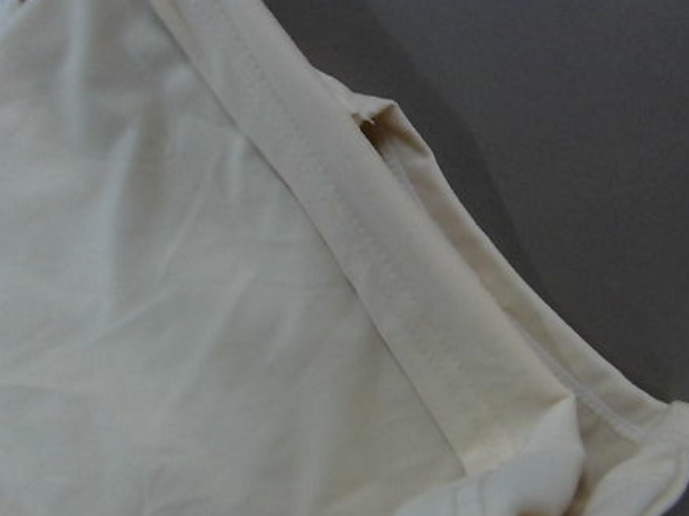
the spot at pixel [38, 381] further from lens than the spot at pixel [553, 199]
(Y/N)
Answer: Y
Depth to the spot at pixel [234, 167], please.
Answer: About 0.267m
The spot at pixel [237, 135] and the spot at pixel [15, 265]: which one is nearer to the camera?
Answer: The spot at pixel [237, 135]
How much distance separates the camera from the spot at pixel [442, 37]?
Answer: About 0.244m
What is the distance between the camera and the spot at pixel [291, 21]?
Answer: About 0.262m
